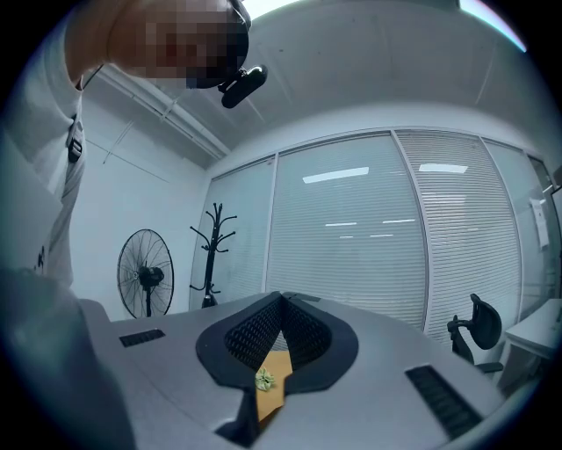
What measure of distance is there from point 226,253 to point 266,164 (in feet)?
3.12

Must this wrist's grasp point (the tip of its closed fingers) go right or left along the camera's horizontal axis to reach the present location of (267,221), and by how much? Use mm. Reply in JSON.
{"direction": "left", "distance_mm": 122}

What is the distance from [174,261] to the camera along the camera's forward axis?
1.23m

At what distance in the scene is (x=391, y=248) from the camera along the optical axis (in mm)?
636

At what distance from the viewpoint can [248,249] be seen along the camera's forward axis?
3.532 feet

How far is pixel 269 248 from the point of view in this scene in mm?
994

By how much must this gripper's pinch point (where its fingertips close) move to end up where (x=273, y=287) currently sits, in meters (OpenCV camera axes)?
(-0.063, 0.393, 0.788)

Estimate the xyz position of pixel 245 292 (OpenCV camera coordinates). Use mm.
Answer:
(-307, 541, 986)

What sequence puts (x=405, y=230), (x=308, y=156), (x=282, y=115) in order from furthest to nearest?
(x=282, y=115) → (x=308, y=156) → (x=405, y=230)

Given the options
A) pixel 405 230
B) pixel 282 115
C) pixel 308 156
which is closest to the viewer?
pixel 405 230

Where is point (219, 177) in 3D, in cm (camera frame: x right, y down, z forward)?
(-82.5, -62.0, 157.6)

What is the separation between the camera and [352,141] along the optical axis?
3.038 feet

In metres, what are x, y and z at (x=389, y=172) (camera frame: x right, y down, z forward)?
(0.735, -0.366, 0.736)

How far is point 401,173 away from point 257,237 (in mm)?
1180

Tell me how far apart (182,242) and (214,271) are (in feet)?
2.00

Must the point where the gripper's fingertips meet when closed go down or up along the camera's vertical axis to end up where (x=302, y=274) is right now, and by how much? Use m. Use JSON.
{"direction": "down", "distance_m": 0.271}

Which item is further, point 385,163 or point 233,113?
point 233,113

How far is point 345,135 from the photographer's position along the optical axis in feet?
3.07

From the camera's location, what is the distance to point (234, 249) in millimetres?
1145

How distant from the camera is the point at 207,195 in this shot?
62.74 inches

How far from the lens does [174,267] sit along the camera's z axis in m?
1.22

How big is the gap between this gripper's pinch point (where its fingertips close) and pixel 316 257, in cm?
77.1

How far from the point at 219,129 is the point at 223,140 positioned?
0.23 metres

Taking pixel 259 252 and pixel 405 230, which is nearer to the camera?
pixel 405 230

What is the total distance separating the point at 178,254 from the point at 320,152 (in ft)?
6.03

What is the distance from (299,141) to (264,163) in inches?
15.73

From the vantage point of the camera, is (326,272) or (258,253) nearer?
(326,272)
